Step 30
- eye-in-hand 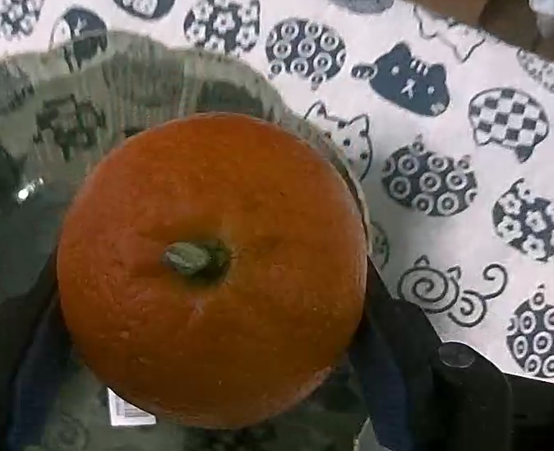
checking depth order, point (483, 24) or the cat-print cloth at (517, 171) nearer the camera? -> Between the cat-print cloth at (517, 171) and point (483, 24), the nearer to the camera turns out to be the cat-print cloth at (517, 171).
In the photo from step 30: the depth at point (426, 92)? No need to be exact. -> Point (426, 92) lies at roughly 9 inches from the camera.
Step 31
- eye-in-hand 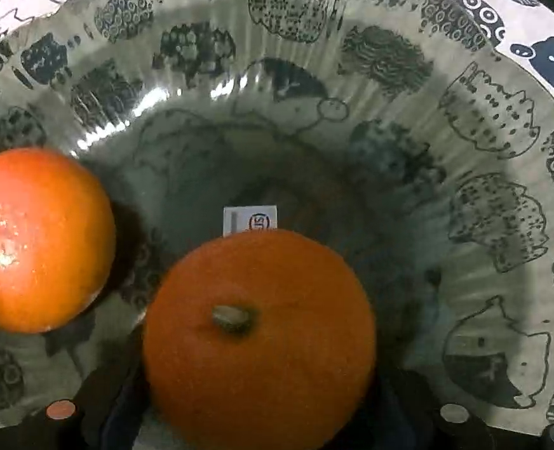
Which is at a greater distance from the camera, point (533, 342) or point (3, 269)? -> From the camera's viewpoint, the farther of point (533, 342) and point (3, 269) is point (533, 342).
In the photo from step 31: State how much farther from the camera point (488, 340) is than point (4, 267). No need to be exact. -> How much farther point (488, 340) is than point (4, 267) from the camera: 1 inch.
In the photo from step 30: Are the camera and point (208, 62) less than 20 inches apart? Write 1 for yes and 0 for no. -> 1
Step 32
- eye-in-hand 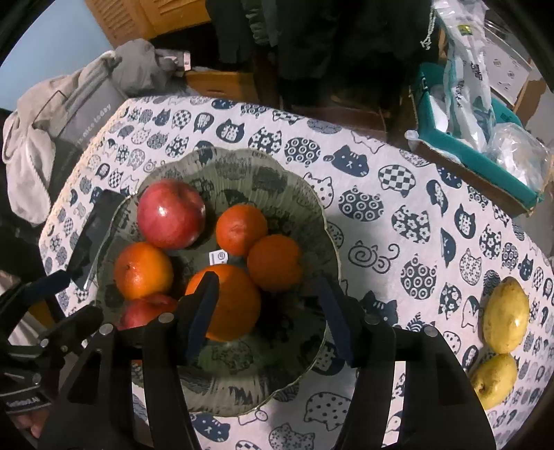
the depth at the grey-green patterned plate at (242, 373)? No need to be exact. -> Relative to the camera, the grey-green patterned plate at (242, 373) sits at a depth of 6 inches.
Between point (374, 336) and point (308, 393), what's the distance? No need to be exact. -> A string stretched from point (374, 336) to point (308, 393) would measure 5 inches.
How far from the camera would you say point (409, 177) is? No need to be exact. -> Looking through the camera, point (409, 177) is about 7 inches away.
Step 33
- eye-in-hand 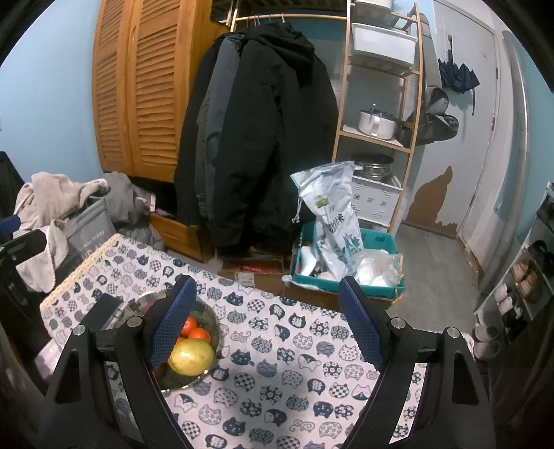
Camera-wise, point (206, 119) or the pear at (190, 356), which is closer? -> When point (206, 119) and the pear at (190, 356) are compared by distance to the camera, the closer is the pear at (190, 356).
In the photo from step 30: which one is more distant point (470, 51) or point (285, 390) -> When point (470, 51) and point (285, 390) are compared by camera distance, the farther is point (470, 51).
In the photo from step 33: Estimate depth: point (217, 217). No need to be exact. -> Point (217, 217) sits 27 inches from the camera.
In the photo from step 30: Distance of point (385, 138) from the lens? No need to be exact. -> The camera is separated from point (385, 138) by 9 inches.
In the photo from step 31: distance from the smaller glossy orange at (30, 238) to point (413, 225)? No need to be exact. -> The 3D distance between the smaller glossy orange at (30, 238) and point (413, 225) comes to 5 inches.
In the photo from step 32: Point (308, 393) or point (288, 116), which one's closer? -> In the comparison between point (288, 116) and point (308, 393), the closer to the camera is point (308, 393).
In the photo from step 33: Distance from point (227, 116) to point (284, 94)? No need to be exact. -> The real-world distance between point (284, 94) and point (227, 116) is approximately 7 inches.
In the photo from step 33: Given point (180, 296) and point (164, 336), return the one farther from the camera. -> From the camera's viewpoint, the farther of point (180, 296) and point (164, 336) is point (180, 296).
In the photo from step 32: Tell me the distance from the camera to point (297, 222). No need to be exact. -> The depth of point (297, 222) is 8 inches.
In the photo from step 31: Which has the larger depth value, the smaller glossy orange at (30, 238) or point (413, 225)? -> Of the smaller glossy orange at (30, 238) and point (413, 225), the one sitting further away is point (413, 225).
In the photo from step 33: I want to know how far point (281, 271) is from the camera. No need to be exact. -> The distance between the lens and point (281, 271) is 35 inches.
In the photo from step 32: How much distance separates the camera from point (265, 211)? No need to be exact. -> Point (265, 211) is at a depth of 9 inches.
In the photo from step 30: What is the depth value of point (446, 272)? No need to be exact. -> The depth of point (446, 272) is 8 inches.
